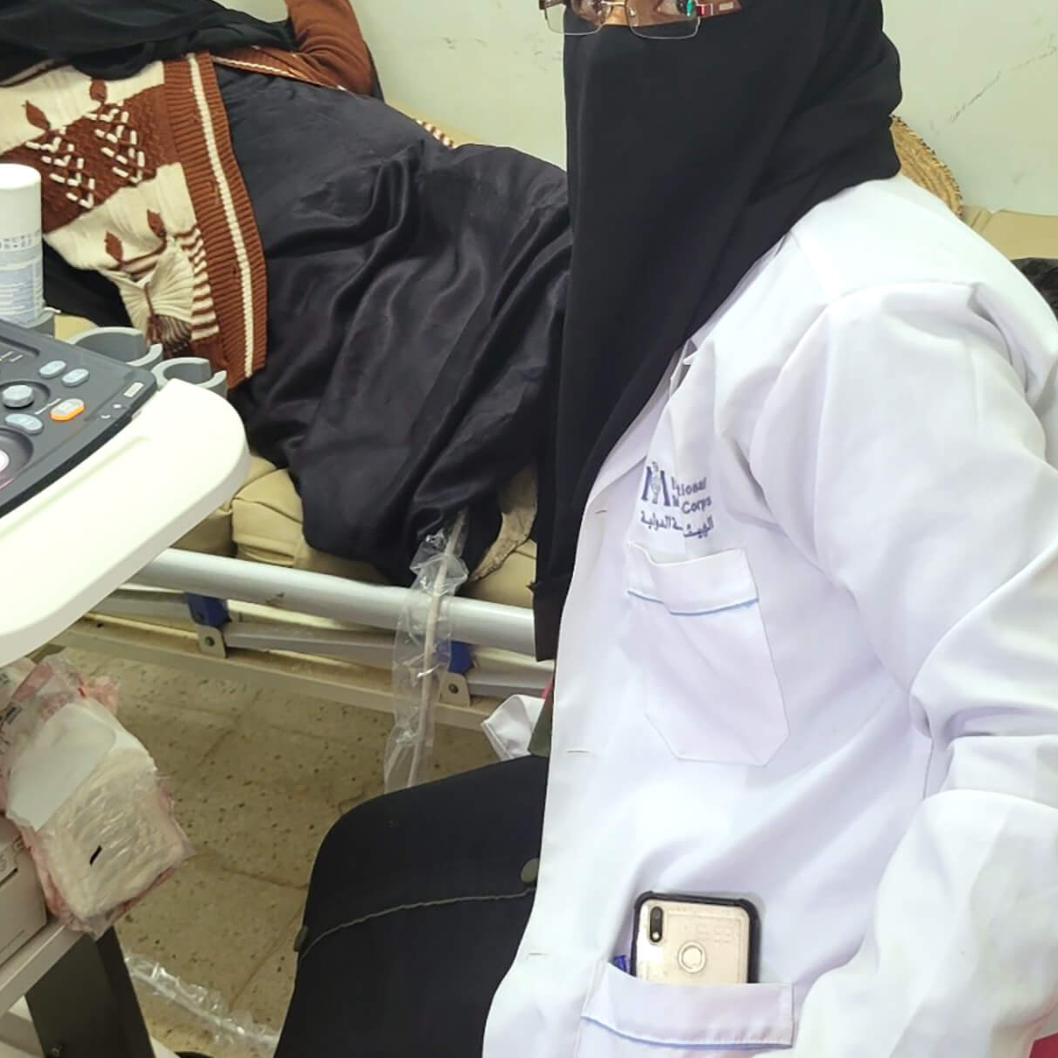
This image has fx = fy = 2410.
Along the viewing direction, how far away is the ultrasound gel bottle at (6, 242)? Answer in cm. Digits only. 179.1
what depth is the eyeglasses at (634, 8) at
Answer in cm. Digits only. 159.3
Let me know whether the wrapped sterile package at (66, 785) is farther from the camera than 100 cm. Yes
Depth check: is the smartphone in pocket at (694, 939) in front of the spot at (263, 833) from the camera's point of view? Yes
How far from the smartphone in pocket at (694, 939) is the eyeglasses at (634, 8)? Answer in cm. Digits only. 60.2
